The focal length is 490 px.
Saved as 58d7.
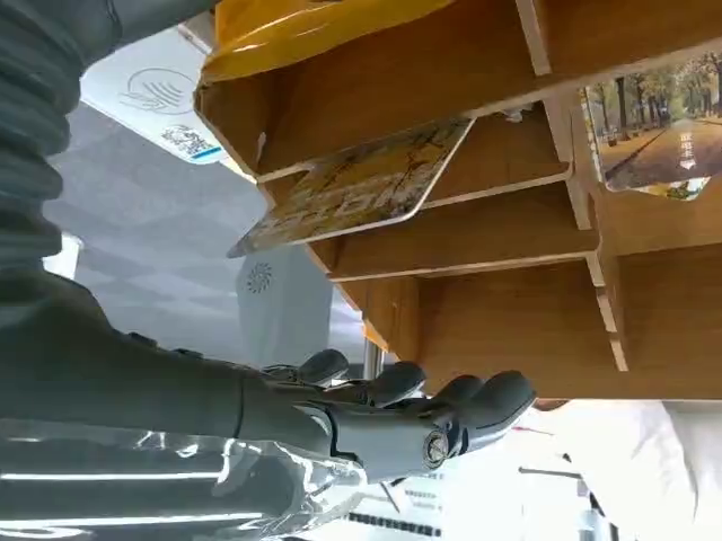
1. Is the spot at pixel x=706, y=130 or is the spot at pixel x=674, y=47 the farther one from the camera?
spot at pixel x=706, y=130
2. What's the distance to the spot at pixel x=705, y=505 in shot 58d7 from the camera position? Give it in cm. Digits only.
57
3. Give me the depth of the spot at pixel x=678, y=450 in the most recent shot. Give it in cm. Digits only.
59
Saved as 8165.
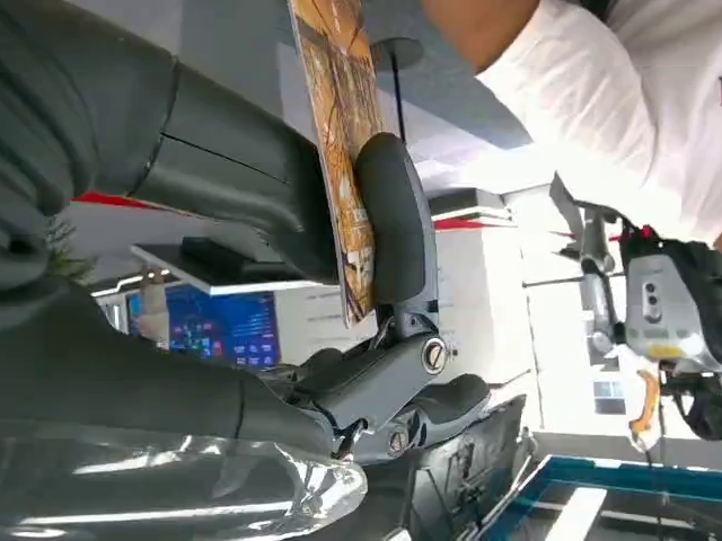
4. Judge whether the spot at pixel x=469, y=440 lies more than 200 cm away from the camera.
yes
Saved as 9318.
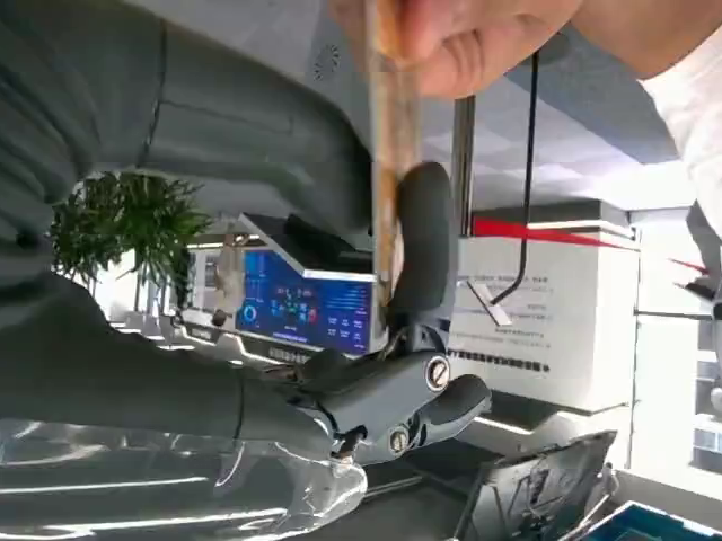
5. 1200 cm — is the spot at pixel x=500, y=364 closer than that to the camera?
yes
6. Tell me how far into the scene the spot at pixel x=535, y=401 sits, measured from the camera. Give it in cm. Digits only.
500
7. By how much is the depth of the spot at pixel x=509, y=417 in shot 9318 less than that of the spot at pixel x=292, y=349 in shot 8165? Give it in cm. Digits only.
114
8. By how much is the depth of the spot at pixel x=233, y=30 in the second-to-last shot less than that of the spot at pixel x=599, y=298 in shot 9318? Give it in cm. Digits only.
338
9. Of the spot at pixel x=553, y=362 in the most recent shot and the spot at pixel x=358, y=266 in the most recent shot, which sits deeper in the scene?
spot at pixel x=553, y=362 in the most recent shot
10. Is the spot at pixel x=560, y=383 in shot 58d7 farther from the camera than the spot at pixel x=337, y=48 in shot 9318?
no
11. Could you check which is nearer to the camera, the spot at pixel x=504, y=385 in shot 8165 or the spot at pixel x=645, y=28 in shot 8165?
spot at pixel x=645, y=28 in shot 8165
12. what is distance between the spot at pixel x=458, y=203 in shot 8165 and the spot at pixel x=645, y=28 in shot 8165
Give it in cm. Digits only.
491
